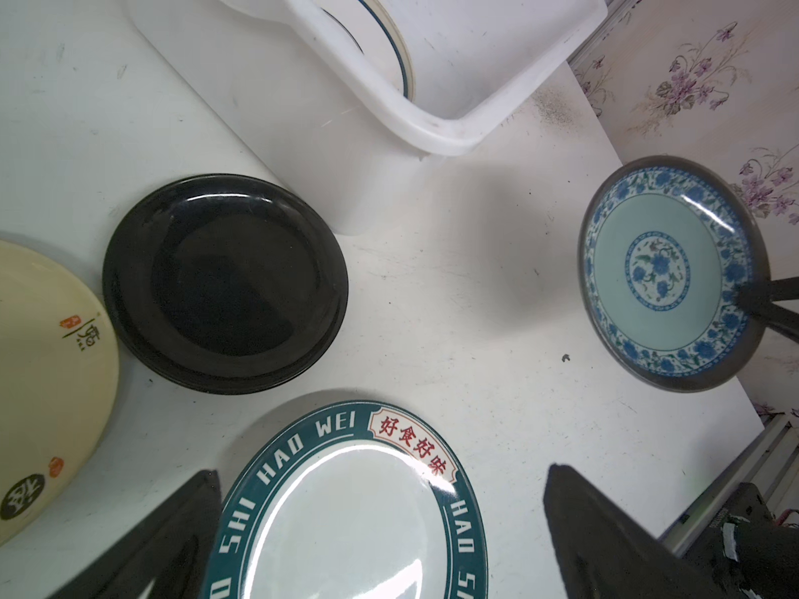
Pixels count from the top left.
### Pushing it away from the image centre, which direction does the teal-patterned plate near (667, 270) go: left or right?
right

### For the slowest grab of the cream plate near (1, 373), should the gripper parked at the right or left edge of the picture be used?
right

